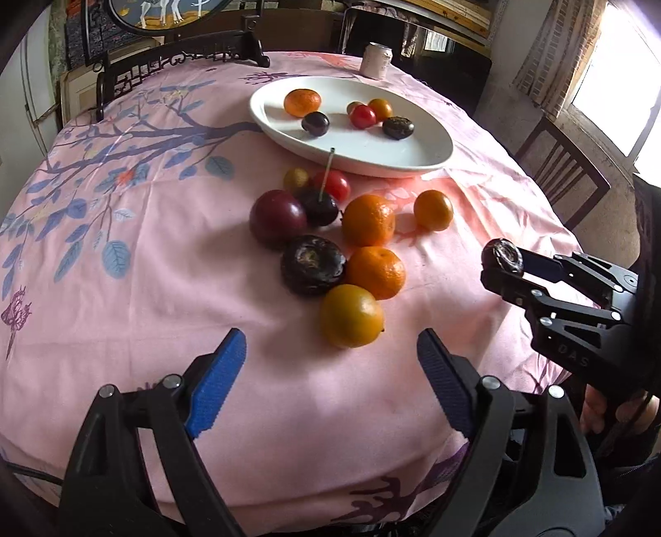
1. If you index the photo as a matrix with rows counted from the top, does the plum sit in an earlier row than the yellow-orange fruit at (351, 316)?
Yes
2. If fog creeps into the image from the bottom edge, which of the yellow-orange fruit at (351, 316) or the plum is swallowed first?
The yellow-orange fruit
